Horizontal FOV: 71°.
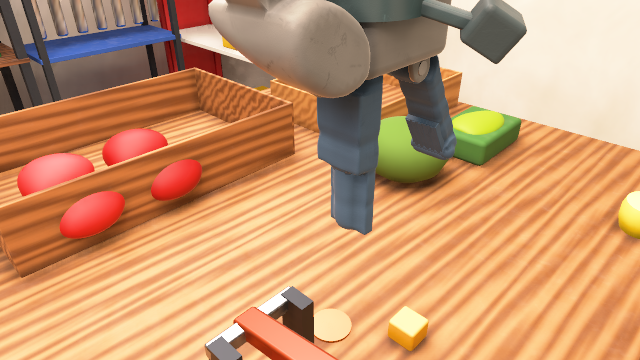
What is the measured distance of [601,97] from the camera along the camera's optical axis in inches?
86.71

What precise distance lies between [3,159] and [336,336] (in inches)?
45.87

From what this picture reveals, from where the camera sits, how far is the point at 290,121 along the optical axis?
1.418 meters

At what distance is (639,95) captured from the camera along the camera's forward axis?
2.090 m

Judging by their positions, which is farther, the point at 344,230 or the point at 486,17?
the point at 344,230

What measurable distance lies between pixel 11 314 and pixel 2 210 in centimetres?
20.8

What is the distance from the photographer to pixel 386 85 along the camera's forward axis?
2.051 m

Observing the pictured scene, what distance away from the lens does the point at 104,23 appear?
10.014 ft

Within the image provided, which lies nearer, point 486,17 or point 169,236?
point 486,17

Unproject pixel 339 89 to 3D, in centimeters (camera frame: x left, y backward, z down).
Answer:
(-0.9, -21.1, -4.2)

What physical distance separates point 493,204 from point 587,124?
142.9cm

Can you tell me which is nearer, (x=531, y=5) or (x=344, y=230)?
(x=344, y=230)

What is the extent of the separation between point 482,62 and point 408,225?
1.756m

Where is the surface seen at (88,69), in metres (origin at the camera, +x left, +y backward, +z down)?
(1.952, -3.797, -0.932)

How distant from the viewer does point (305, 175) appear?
136.8cm

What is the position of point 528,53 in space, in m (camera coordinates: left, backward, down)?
(-1.095, -2.364, -0.664)

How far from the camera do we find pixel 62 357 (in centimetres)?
80.6

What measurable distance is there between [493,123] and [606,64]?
1111 millimetres

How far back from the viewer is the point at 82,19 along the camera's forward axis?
294.6 cm

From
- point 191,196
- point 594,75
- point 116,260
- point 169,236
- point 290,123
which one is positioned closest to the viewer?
point 116,260

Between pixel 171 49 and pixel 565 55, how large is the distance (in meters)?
2.802

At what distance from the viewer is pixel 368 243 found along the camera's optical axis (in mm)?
1084

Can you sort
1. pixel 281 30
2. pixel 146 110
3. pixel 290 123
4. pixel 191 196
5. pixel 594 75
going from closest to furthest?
pixel 281 30 → pixel 191 196 → pixel 290 123 → pixel 146 110 → pixel 594 75
